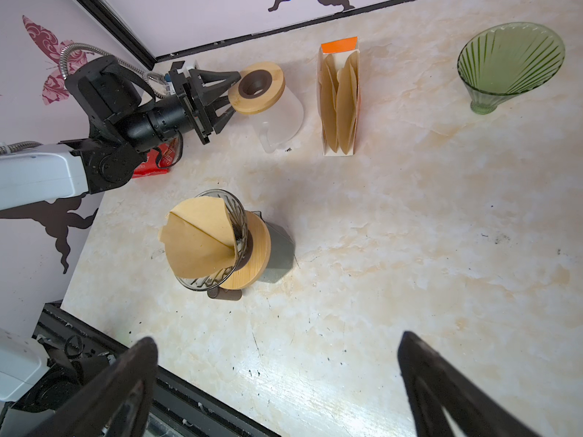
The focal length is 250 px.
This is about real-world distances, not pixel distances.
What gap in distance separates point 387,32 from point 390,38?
1.5 cm

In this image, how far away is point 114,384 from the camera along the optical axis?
7.1cm

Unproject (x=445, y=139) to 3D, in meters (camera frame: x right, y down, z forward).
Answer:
(0.226, -0.111, 0.372)

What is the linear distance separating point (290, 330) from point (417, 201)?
10.13 inches

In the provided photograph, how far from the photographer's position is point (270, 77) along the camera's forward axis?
0.398 meters

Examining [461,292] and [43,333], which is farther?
[43,333]

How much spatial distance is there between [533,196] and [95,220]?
87.9 centimetres

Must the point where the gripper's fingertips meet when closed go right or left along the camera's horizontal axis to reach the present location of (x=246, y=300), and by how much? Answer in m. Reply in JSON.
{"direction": "left", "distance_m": 0.071}

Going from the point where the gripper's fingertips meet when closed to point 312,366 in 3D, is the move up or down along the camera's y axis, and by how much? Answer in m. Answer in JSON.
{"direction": "down", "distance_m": 0.147}

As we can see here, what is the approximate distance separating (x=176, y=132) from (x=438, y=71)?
1.424ft

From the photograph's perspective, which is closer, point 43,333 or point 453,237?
point 453,237

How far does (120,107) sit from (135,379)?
36.2cm

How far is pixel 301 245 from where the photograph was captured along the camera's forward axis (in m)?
0.406

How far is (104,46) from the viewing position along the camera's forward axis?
0.650 metres

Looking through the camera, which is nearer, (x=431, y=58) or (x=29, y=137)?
(x=431, y=58)

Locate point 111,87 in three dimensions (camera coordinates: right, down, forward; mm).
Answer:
(-241, -165, 306)

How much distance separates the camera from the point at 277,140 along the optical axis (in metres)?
0.455

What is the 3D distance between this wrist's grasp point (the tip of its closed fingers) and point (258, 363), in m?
0.332

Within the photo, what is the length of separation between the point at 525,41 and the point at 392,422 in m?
0.452

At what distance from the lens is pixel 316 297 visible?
0.378m

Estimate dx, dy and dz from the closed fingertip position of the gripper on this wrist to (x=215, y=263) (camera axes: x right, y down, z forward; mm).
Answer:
(-85, 3, 196)

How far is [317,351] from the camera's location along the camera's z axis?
0.359 metres

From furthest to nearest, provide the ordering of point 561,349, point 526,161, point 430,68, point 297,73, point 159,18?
point 159,18 → point 297,73 → point 430,68 → point 526,161 → point 561,349

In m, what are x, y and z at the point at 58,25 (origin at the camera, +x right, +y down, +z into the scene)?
(-0.584, -0.452, 0.555)

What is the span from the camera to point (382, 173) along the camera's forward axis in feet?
1.285

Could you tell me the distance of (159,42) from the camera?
2.315 feet

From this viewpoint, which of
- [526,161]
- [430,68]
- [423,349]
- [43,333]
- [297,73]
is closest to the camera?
[423,349]
